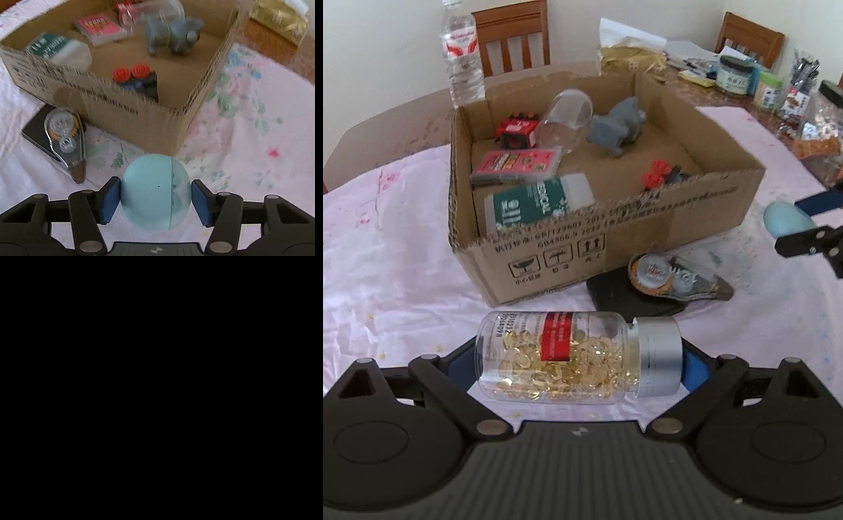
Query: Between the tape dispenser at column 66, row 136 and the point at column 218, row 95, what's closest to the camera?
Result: The tape dispenser at column 66, row 136
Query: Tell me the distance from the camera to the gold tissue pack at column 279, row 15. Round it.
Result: 37 cm
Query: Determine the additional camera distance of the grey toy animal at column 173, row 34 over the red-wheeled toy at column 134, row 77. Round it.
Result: 4 cm
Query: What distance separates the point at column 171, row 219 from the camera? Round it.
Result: 12 cm
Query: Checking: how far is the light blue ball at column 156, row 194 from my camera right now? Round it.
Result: 12 cm
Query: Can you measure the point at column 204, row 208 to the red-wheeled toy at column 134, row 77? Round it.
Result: 16 cm
